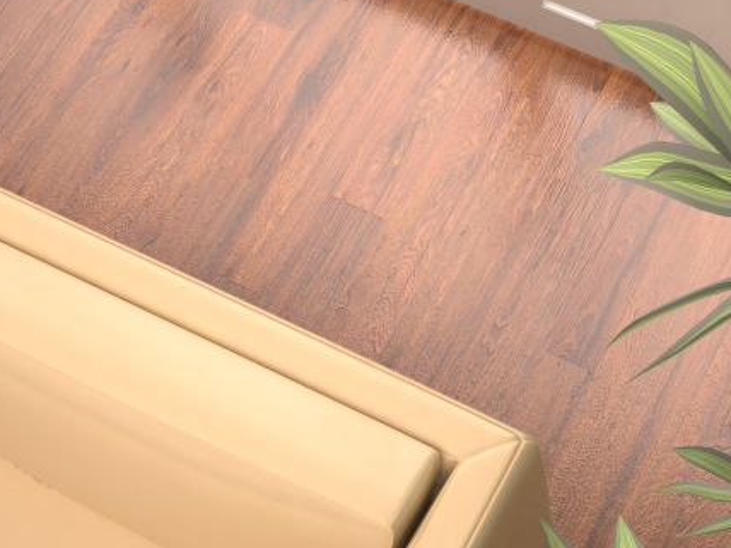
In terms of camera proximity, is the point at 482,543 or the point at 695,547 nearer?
the point at 482,543

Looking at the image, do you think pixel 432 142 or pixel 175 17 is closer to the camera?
pixel 432 142

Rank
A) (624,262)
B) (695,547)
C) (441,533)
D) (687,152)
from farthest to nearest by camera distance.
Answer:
(624,262)
(695,547)
(441,533)
(687,152)

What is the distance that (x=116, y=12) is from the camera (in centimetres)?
323

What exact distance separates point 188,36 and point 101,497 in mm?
1277

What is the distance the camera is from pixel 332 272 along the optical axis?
2909 millimetres

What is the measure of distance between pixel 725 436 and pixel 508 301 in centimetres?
48

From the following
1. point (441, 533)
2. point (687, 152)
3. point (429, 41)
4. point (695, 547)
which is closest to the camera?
point (687, 152)

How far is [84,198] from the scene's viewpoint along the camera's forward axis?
305cm

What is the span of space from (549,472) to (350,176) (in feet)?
2.36

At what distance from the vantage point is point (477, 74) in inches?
120

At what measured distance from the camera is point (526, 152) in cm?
296

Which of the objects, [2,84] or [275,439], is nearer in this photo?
[275,439]

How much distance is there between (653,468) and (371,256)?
0.68m

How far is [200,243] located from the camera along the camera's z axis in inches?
117

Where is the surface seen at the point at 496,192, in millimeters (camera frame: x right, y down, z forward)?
(255, -160, 2936)

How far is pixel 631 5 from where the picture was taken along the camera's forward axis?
2801 mm

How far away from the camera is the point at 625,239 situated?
285 cm

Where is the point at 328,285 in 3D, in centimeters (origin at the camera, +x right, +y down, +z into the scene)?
(-7, 2, 290)

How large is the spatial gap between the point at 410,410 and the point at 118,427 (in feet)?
1.22

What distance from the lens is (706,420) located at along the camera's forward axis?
268 centimetres

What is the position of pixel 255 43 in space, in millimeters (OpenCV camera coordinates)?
(-222, -473, 3152)

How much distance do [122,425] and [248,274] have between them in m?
0.99
